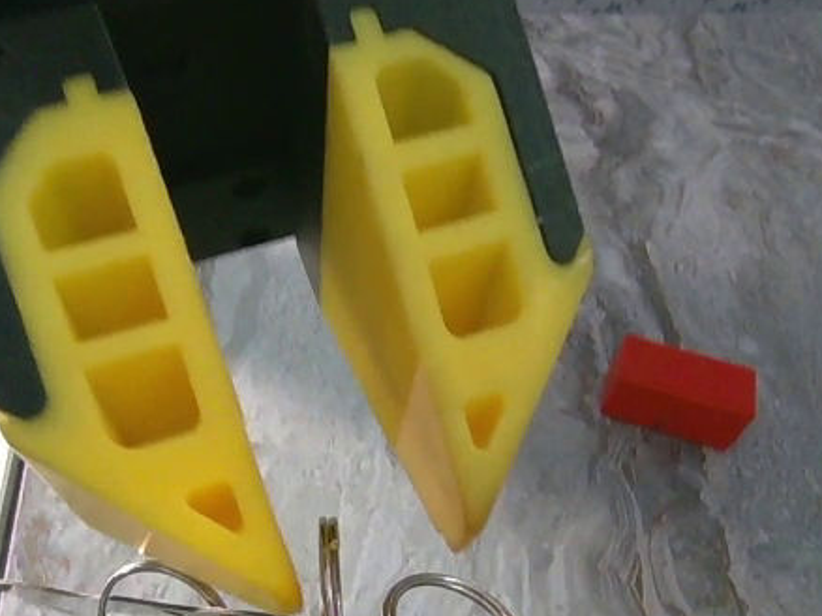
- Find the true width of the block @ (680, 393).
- Probably around 3.9 centimetres.
